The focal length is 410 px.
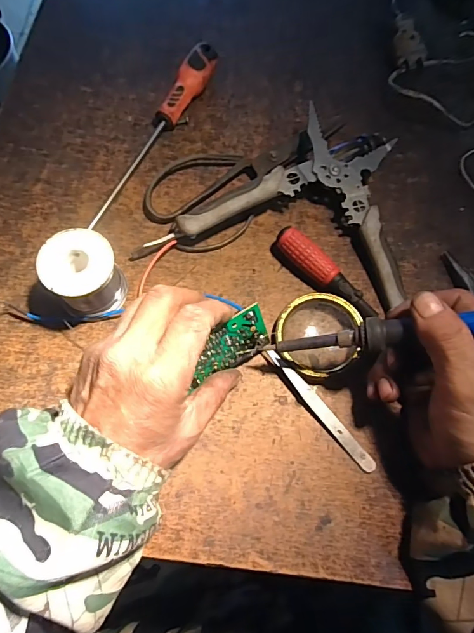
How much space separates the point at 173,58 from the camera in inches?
17.49

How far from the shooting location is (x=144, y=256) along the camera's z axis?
34.7 centimetres

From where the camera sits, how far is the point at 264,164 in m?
0.380

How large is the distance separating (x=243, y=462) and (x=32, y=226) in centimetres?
26.7

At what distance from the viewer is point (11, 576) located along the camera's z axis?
190 millimetres

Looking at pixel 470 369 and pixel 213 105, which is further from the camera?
pixel 213 105

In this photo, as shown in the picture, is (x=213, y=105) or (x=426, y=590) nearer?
(x=426, y=590)

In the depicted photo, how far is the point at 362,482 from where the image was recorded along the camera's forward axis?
288 millimetres

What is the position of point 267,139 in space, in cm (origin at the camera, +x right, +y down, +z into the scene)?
(2.9, -16.7, 40.8)

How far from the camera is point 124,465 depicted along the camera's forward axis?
22.7 cm

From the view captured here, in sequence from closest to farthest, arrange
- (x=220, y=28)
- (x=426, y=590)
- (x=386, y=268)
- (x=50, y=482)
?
(x=50, y=482) < (x=426, y=590) < (x=386, y=268) < (x=220, y=28)

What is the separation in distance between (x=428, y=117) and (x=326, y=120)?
0.109 meters

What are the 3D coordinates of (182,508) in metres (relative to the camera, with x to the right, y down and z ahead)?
(-0.039, 0.136, 0.277)

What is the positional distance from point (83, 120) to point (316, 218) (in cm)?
24.1

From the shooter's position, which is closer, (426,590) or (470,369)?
(470,369)

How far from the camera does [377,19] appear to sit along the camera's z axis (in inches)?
19.61

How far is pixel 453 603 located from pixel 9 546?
26.4 centimetres

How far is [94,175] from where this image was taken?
14.97 inches

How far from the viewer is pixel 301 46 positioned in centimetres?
46.7

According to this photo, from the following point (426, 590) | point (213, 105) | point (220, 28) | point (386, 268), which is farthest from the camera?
point (220, 28)

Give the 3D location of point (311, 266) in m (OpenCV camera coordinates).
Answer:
(0.060, -0.039, 0.334)

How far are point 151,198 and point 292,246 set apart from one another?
0.135 meters
